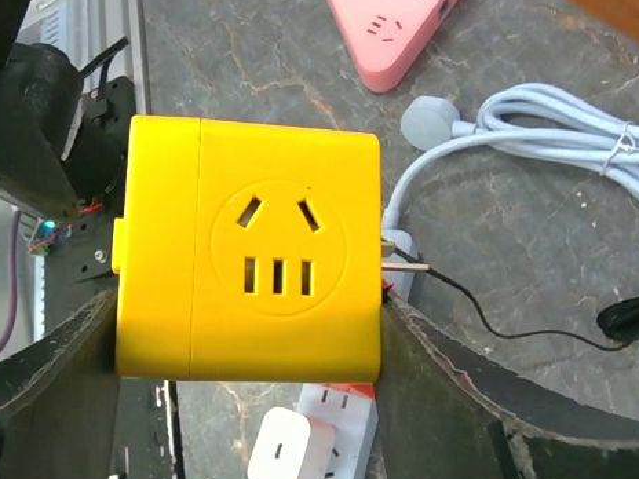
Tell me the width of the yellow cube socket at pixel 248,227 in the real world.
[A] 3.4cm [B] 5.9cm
B
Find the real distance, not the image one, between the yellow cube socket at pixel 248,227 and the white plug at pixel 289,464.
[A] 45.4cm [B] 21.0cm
B
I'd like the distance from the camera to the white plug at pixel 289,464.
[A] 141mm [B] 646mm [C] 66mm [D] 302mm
D
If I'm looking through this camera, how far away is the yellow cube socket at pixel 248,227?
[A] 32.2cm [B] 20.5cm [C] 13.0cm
C
